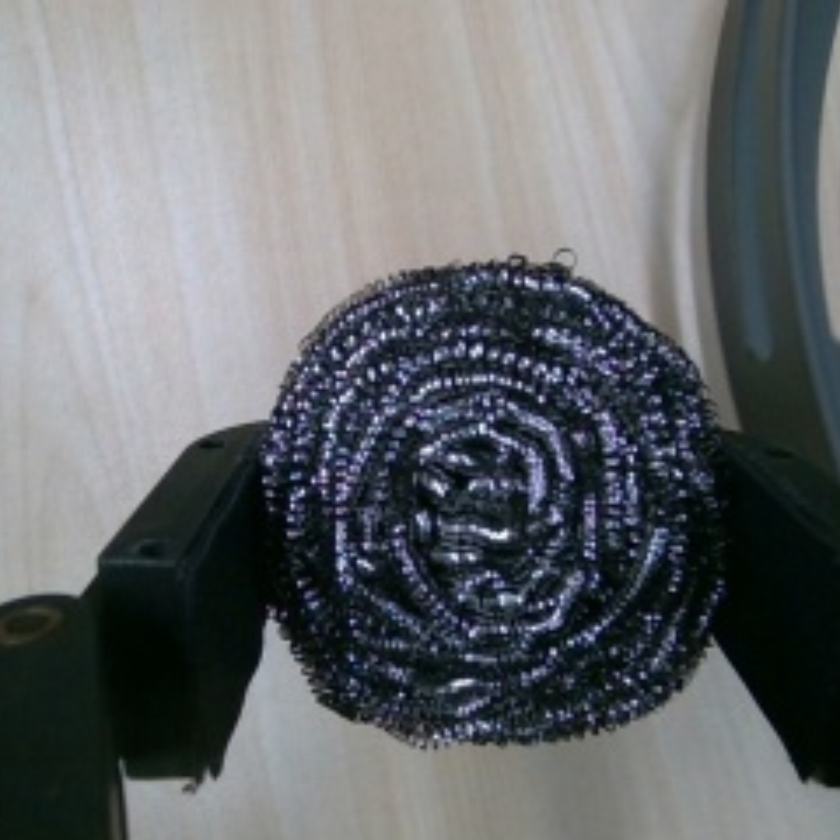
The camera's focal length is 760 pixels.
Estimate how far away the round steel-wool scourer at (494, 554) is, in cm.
8.6
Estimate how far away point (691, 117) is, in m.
0.189
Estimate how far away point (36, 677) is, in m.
0.059
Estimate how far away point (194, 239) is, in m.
0.189
